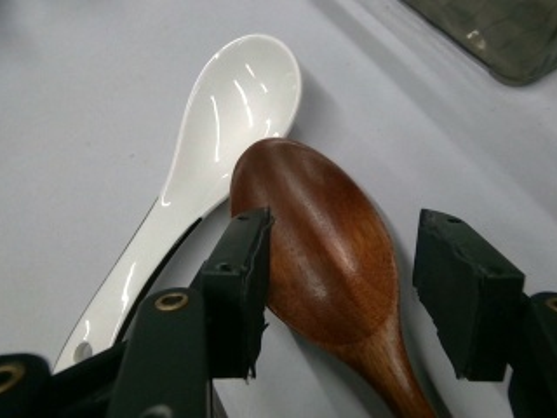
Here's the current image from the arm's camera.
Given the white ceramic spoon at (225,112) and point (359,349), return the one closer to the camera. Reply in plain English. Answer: Pretty sure it's point (359,349).
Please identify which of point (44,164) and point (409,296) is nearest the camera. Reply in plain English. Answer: Looks like point (409,296).
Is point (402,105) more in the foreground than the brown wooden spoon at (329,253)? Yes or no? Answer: No.
